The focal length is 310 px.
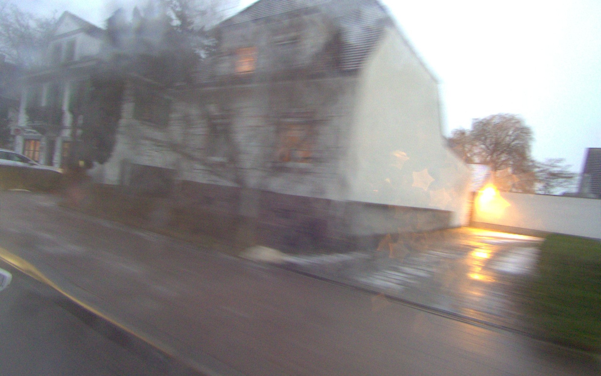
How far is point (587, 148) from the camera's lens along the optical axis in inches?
1238

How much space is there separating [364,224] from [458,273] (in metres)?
3.31

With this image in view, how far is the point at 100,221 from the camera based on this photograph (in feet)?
25.3

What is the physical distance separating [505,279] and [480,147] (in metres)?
58.4

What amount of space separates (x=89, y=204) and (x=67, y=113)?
1300 cm

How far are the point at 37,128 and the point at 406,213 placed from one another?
21.8m

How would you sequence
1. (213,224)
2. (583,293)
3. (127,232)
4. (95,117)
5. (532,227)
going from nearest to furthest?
(583,293) → (213,224) → (127,232) → (95,117) → (532,227)

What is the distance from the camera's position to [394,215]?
1142 centimetres

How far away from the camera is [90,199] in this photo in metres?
8.86

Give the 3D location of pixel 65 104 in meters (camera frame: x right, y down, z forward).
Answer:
(-13.80, -5.18, 18.07)

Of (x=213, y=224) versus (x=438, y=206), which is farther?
(x=438, y=206)

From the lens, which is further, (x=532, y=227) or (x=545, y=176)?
(x=545, y=176)

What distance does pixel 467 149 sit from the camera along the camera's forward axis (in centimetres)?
5746

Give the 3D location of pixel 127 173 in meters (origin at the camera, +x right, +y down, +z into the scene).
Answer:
(-9.81, -1.23, 17.35)

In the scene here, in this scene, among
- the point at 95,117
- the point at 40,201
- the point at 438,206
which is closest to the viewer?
the point at 40,201

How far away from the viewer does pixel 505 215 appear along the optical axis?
24.5 m

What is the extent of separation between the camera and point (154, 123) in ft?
21.8

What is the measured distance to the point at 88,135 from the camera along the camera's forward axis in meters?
13.2

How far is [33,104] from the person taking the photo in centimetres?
2070

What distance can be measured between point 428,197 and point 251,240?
37.0 feet

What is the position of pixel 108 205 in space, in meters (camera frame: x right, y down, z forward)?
(-5.18, 0.23, 8.26)

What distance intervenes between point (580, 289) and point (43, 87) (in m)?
26.6

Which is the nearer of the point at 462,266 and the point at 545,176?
the point at 462,266
